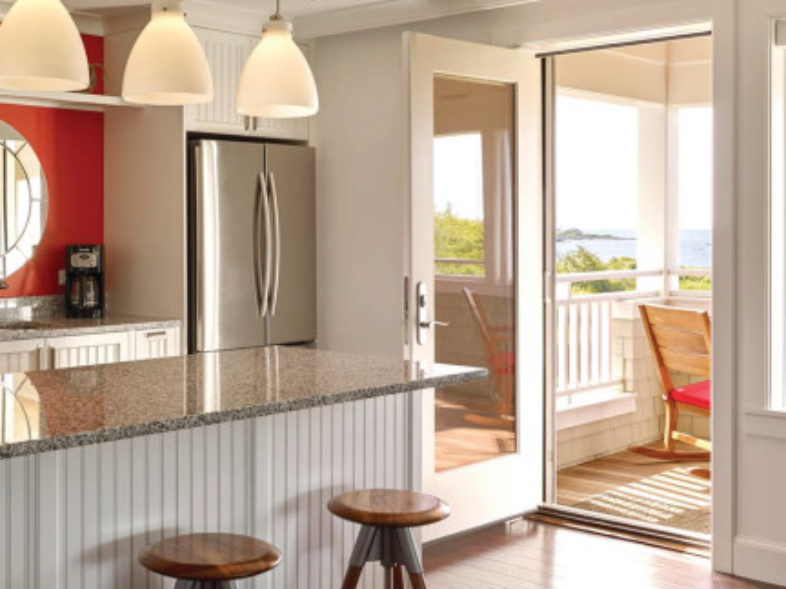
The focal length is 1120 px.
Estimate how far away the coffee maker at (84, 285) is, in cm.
550.0
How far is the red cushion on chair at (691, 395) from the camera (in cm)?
656.2
